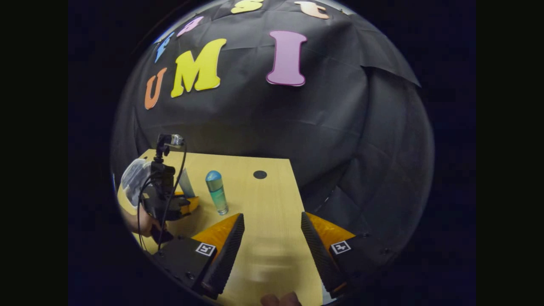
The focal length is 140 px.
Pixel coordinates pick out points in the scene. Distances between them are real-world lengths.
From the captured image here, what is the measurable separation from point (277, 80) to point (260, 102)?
0.463 ft

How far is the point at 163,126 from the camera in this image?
24.07 inches

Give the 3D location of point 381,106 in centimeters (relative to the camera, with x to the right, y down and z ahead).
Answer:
(54.4, -33.1, 45.7)

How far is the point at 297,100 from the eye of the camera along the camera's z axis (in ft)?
1.885

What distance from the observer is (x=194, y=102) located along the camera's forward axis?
0.568m

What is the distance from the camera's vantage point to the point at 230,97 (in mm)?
560

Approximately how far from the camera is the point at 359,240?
0.068 m

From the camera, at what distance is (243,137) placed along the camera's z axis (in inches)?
26.95

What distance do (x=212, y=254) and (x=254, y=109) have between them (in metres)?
0.647

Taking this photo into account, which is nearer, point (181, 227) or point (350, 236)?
point (350, 236)

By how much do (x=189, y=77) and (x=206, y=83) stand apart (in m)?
0.128

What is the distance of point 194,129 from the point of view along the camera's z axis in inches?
25.64

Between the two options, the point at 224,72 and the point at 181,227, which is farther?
the point at 224,72

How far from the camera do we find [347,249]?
0.062 metres

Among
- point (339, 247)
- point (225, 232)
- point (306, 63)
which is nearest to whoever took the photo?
point (339, 247)

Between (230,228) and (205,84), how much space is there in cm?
70.8

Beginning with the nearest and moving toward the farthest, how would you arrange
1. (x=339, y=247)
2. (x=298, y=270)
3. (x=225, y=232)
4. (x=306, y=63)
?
1. (x=339, y=247)
2. (x=225, y=232)
3. (x=298, y=270)
4. (x=306, y=63)

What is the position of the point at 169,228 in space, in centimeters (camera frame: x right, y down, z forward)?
(-27.9, 19.8, 27.3)

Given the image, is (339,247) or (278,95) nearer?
(339,247)

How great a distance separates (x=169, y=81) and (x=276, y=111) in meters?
0.645

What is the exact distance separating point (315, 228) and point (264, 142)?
0.625 metres

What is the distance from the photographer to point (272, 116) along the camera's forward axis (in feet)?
2.029

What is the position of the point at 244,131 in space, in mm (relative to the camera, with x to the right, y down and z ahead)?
(-127, -197, 663)
